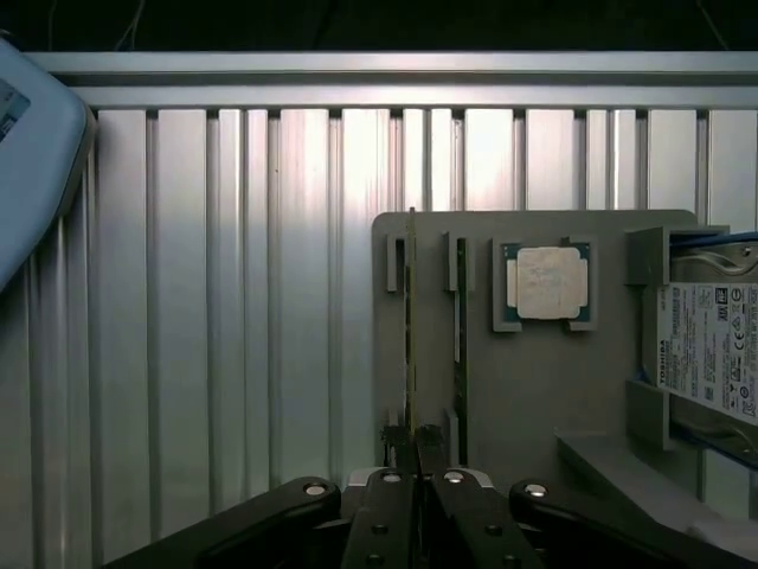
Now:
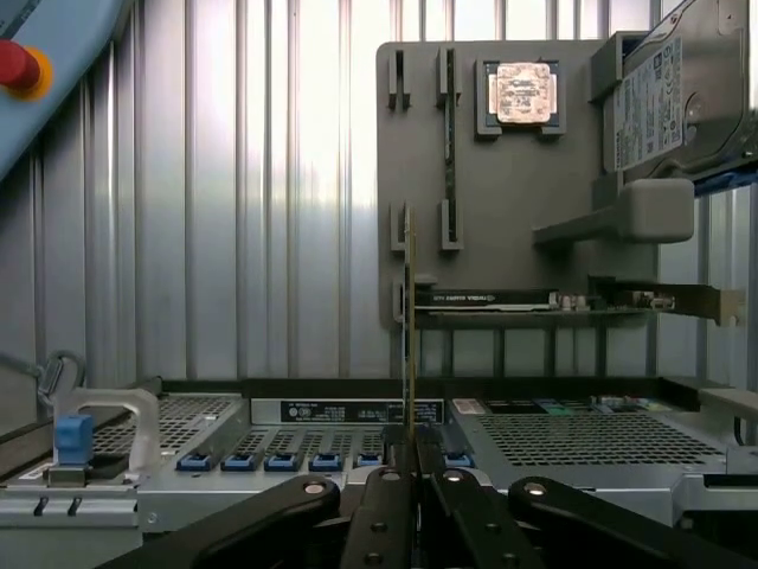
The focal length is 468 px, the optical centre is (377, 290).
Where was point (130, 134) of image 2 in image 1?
[84, 316]
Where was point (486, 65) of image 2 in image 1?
[503, 248]
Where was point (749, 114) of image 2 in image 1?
out of view
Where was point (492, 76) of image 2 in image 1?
[511, 262]
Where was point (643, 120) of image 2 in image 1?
[700, 353]
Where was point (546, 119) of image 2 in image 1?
[575, 314]
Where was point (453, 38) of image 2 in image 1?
[463, 206]
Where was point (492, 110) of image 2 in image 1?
[510, 303]
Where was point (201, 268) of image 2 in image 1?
[168, 473]
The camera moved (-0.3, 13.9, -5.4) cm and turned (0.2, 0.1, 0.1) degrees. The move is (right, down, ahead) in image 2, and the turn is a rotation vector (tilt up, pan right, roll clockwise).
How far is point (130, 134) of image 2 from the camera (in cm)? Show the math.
In image 1: (84, 316)
Lens distortion: small
Without the rotation = (84, 316) rotated by (-0.2, -0.1, -0.1) degrees = (83, 318)
Shift in y = 318 - 134 = 184 px
Pixels from centre = 318 - 290 = 28 px
Depth = (focal length · move down - pixels from centre · move ahead) / shift = (468 · 13.9 - 28 · (-5.4)) / 184 = (6505.2 - (-151.2)) / 184 = 6656.4 / 184 = 36.2 cm
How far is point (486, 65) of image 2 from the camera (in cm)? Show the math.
In image 1: (503, 248)
Lens distortion: small
Without the rotation = (503, 248) rotated by (-0.2, -0.1, -0.1) degrees = (502, 249)
Shift in y = 249 - 65 = 184 px
Pixels from centre = 249 - 290 = -41 px
Depth = (focal length · move down - pixels from centre · move ahead) / shift = (468 · 13.9 - (-41) · (-5.4)) / 184 = (6505.2 - 221.4) / 184 = 6283.8 / 184 = 34.2 cm
